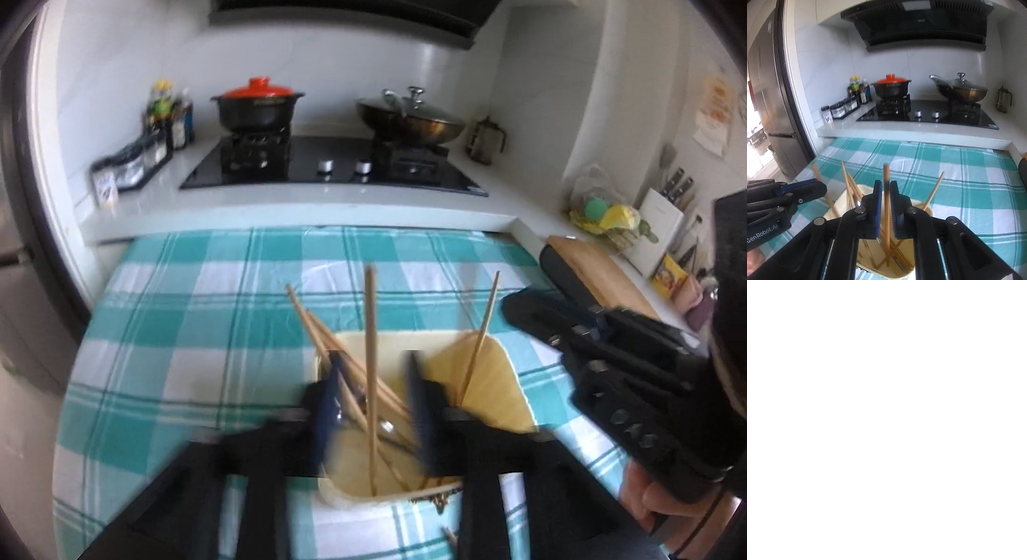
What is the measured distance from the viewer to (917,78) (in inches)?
36.68

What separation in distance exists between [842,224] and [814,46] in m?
0.95

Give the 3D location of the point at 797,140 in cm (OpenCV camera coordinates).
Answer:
(-62.6, -0.6, 77.5)

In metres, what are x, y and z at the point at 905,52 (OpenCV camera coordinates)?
(0.142, -0.674, 0.852)

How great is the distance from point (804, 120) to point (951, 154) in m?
0.75

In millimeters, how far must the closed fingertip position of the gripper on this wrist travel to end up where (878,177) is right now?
300

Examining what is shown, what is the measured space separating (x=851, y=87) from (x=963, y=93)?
0.80 m

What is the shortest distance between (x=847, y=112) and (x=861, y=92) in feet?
0.84

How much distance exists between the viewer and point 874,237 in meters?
0.07

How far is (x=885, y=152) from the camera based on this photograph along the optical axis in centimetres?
52.4

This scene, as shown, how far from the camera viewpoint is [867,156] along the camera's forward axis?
521mm

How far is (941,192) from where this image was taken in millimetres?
326

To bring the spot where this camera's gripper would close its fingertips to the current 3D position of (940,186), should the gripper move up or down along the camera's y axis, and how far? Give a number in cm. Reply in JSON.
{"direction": "down", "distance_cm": 8.7}

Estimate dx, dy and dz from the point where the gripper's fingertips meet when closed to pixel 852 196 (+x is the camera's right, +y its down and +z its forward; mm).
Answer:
(-61, 55, 90)

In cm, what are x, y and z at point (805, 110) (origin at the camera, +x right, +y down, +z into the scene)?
(-46.1, -17.4, 64.0)

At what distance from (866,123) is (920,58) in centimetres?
66.3

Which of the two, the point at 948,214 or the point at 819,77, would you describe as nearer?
the point at 948,214

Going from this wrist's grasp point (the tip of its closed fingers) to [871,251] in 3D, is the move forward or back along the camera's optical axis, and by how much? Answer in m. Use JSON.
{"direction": "forward", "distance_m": 0.075}

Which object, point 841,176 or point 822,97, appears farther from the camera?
point 822,97

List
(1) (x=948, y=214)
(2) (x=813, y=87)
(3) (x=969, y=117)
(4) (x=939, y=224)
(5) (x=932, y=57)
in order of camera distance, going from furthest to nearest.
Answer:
(5) (x=932, y=57) > (2) (x=813, y=87) > (3) (x=969, y=117) > (1) (x=948, y=214) > (4) (x=939, y=224)

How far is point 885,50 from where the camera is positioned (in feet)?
2.90

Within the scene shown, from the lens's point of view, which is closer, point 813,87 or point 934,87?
point 813,87

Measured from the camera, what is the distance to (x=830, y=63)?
0.77 m

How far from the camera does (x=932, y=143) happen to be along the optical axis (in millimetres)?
528

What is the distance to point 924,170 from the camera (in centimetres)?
41.2

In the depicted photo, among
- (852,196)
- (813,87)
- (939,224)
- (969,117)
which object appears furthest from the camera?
(813,87)

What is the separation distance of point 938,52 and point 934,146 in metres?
0.75
